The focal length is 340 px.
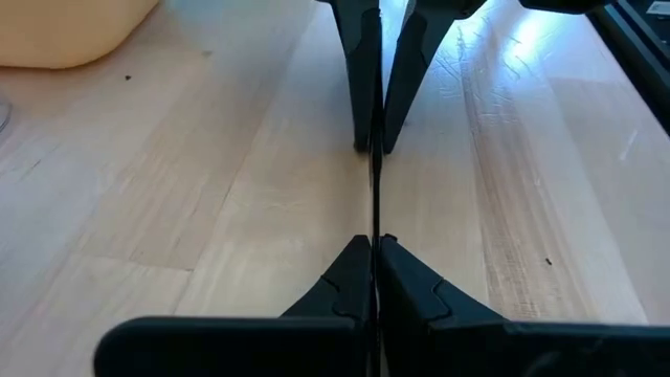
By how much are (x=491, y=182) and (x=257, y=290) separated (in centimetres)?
10.3

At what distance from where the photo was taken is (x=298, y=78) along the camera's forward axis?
0.187 m

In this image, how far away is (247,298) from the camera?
10.8 centimetres

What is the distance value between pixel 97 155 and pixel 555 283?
187mm

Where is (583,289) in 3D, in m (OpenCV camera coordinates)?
(0.083, 0.033, 0.113)

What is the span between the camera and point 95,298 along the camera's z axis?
0.348ft

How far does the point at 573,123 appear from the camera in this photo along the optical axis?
169mm

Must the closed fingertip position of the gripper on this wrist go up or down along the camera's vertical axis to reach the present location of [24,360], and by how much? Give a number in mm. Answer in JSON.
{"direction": "down", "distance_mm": 29}

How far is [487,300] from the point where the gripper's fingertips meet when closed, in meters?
0.042

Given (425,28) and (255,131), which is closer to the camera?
(425,28)

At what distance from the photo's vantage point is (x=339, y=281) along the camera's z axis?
0.239 ft

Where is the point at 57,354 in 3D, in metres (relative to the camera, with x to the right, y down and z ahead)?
(-0.080, 0.046, 0.096)

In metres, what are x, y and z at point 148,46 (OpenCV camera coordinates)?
(-0.116, -0.088, 0.204)

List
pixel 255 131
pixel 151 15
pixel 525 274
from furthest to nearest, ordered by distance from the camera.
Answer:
pixel 151 15
pixel 255 131
pixel 525 274

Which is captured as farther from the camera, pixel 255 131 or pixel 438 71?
pixel 438 71

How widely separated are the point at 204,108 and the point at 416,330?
0.488 ft

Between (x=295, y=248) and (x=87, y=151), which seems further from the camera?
(x=87, y=151)

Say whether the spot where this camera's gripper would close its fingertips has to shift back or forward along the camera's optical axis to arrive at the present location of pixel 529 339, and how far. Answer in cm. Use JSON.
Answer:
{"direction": "back", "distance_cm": 7.5}

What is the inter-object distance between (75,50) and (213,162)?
110mm

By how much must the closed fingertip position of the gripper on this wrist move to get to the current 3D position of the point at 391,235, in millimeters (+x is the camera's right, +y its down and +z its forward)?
(9, -3, 14)

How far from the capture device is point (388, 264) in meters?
0.083

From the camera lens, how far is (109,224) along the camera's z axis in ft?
0.406

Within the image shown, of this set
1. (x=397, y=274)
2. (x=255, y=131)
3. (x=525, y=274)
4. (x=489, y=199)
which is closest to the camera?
(x=397, y=274)

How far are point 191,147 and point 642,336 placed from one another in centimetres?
15.5

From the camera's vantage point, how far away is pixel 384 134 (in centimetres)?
14.6

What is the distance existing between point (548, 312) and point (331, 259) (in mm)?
72

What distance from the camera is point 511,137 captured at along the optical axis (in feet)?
0.526
